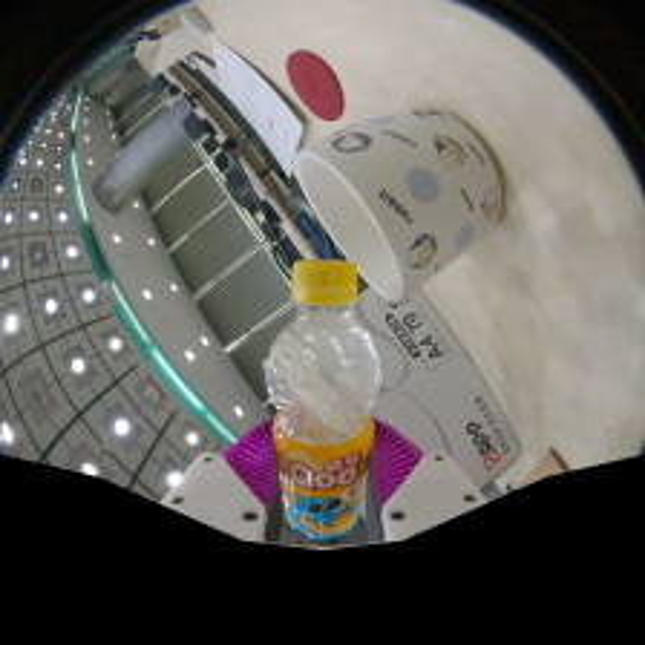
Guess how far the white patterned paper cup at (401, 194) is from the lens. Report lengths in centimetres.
Approx. 7.6 cm
